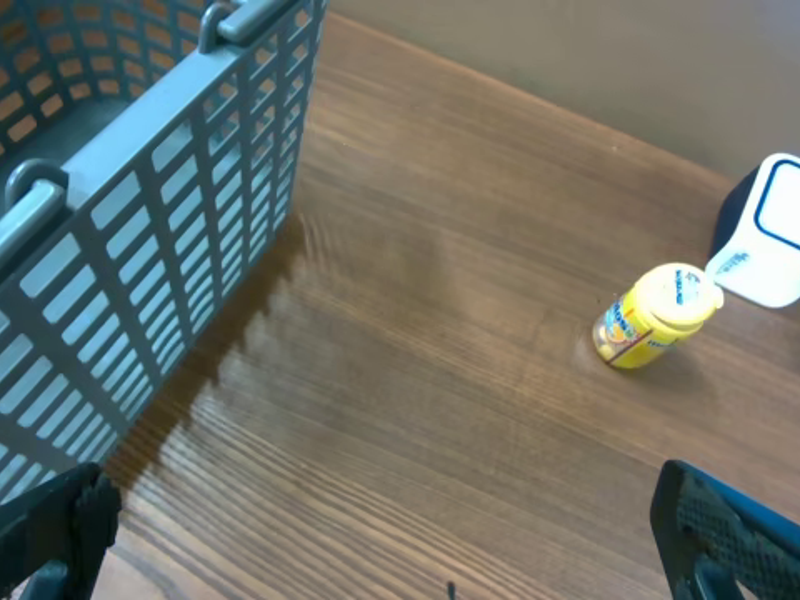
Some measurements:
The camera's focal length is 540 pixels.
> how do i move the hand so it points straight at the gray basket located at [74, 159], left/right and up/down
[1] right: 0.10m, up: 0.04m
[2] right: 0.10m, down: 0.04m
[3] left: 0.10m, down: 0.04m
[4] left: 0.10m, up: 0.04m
4
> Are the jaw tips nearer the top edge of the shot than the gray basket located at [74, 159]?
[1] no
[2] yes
1
